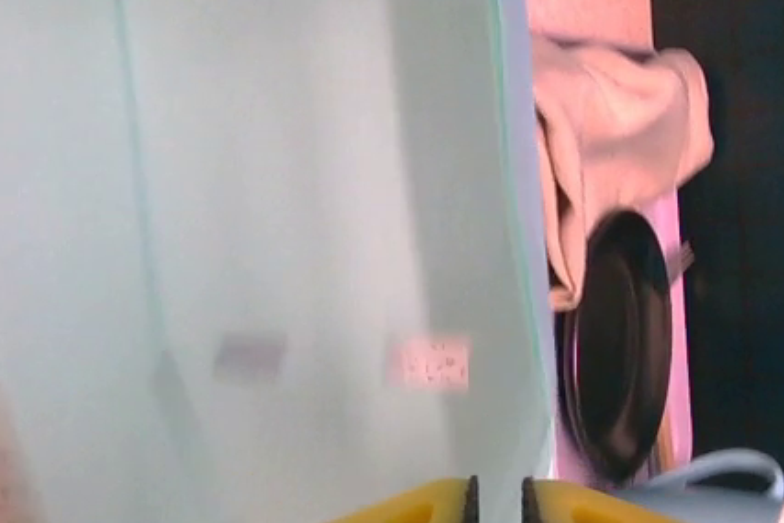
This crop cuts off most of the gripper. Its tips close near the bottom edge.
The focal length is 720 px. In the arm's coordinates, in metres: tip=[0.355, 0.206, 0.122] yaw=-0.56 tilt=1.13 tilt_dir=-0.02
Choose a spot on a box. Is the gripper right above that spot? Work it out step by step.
Box: pixel (270, 167)
Going straight down, the gripper lands at: (26, 424)
Offset right in the picture ~ 0.060 m
Offset up in the picture ~ 0.060 m
Picture right, in the arm's axes = (cos(yaw), sin(yaw)) = (cos(-0.56), sin(-0.56)) = (0.847, -0.531)
Picture up, in the arm's axes = (-sin(yaw), cos(yaw)) = (0.531, 0.847)
Move = offset right * picture right + offset up * picture up = 0.060 * (0.847, -0.531) + 0.060 * (0.531, 0.847) = (0.083, 0.019) m
New position = tip + move = (0.355, 0.206) + (0.083, 0.019) = (0.438, 0.225) m
Length of the move = sqrt(0.083**2 + 0.019**2) = 0.085 m
Lined up (within 0.02 m)? 0.085 >= 0.02, so no
